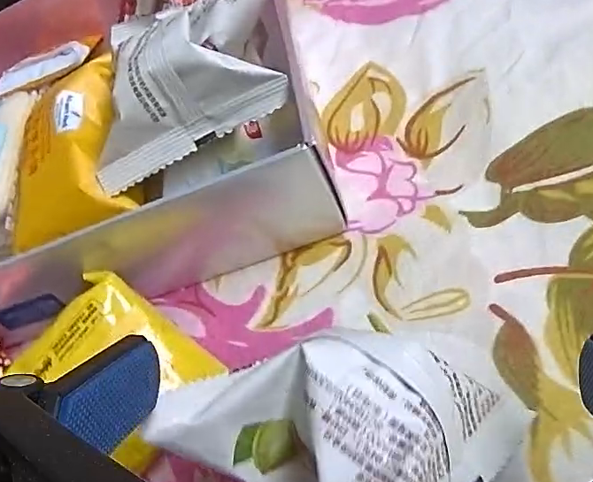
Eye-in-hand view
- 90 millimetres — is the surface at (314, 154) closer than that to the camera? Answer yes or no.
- No.
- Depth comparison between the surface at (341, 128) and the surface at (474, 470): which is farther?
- The surface at (341, 128).
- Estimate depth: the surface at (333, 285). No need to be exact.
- Approximately 222 millimetres.
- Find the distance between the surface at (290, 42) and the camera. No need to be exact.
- Approximately 228 millimetres.
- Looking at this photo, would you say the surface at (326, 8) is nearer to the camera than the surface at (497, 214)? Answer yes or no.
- No.
